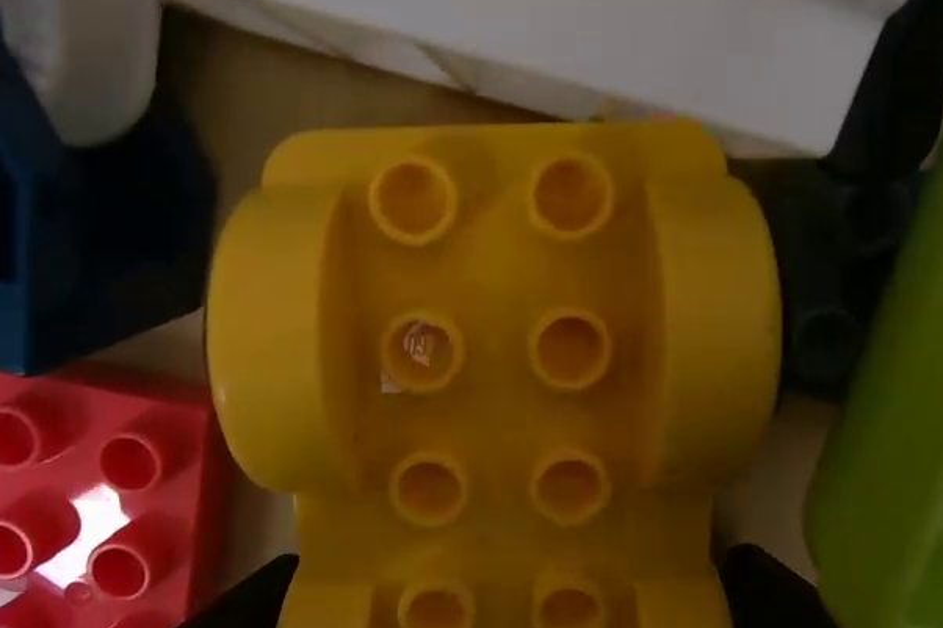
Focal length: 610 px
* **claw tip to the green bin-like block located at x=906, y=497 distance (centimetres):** 6
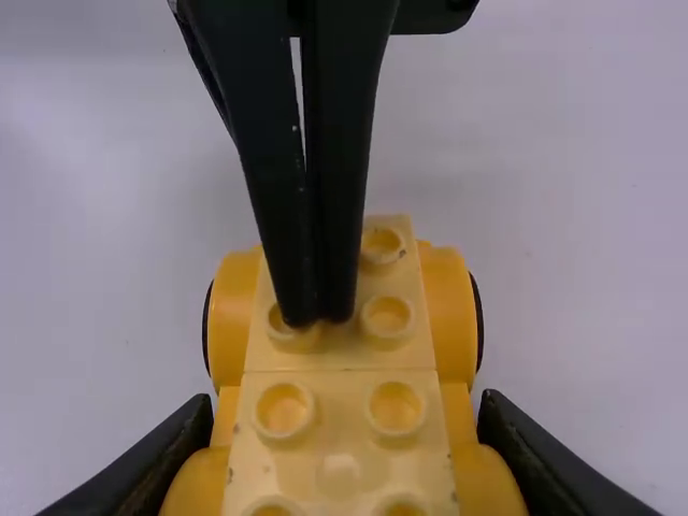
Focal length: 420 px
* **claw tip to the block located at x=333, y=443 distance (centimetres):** 3
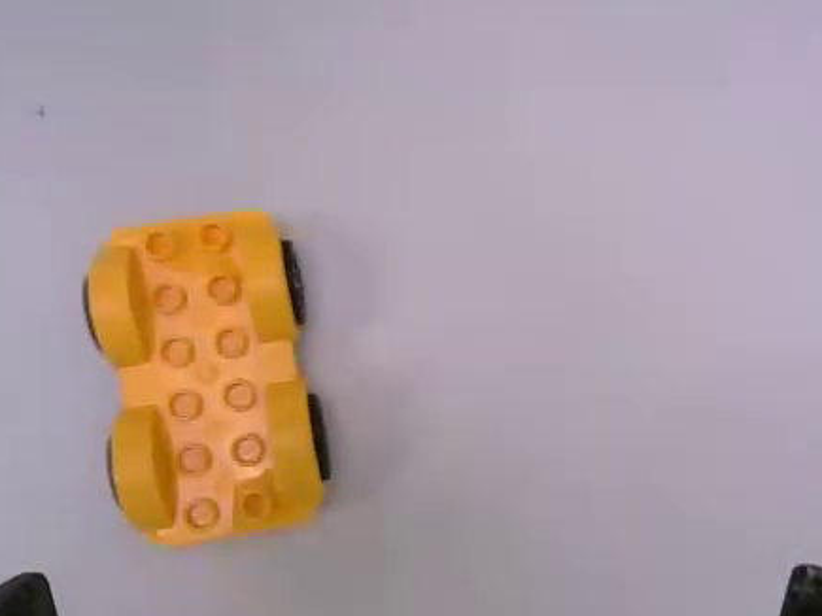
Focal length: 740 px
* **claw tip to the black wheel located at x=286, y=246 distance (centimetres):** 15
